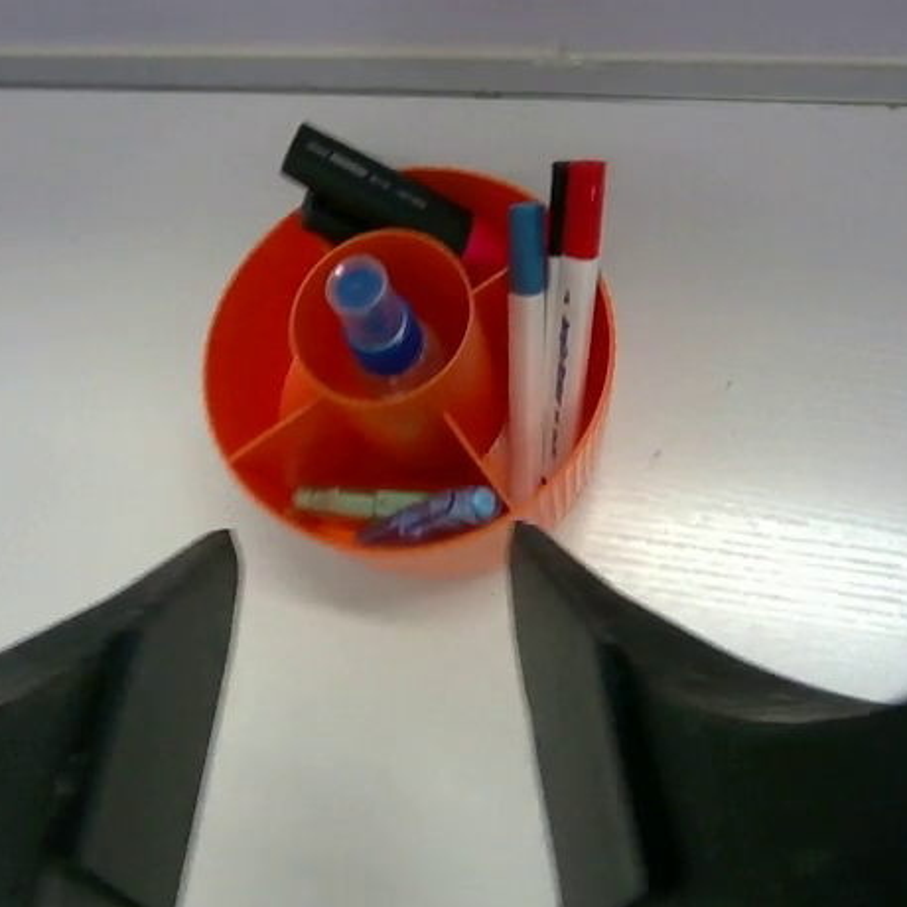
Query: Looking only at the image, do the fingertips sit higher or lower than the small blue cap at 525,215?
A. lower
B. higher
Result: A
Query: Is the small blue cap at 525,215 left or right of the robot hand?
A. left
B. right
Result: B
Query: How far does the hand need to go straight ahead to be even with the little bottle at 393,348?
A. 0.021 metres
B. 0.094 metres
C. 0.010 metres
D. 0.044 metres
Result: B
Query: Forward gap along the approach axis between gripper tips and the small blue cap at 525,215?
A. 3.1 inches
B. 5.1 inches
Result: B
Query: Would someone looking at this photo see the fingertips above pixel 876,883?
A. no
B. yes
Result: B
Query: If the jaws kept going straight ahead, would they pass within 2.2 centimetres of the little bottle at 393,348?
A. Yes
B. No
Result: B
